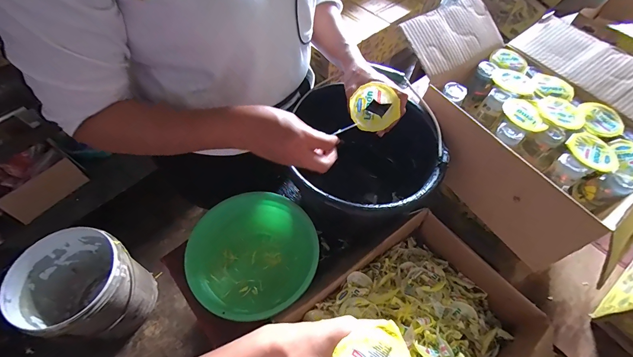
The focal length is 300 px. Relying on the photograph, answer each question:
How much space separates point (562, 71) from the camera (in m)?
0.582

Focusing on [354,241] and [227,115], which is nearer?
[227,115]

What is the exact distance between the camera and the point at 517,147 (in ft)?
1.774

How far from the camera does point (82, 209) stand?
1.117m

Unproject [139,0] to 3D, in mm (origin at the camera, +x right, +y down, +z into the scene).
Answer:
(-194, -195, 329)

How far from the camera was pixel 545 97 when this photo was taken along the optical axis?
0.540 metres

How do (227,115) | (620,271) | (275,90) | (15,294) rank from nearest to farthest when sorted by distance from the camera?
(227,115) → (275,90) → (620,271) → (15,294)

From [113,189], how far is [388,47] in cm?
168.2

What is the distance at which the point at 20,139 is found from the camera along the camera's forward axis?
33.82 inches

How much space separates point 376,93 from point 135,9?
33.0 cm

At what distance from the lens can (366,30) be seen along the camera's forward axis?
166.3 centimetres

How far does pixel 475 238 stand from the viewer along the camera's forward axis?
2.033 ft

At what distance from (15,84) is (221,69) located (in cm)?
75.9

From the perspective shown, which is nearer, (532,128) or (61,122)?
(61,122)

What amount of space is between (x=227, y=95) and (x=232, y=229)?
0.934ft

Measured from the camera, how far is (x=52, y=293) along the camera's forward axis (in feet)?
3.392

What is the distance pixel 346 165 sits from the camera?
2.213 feet

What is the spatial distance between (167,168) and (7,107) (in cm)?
55.8

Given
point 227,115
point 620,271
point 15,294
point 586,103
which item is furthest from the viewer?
point 15,294

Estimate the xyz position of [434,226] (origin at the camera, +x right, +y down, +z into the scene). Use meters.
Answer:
(0.229, 0.093, 0.584)

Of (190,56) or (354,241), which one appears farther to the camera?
(354,241)

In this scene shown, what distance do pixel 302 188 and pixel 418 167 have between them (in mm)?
249

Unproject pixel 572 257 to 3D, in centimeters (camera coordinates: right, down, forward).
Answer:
(54.5, 16.8, 63.8)
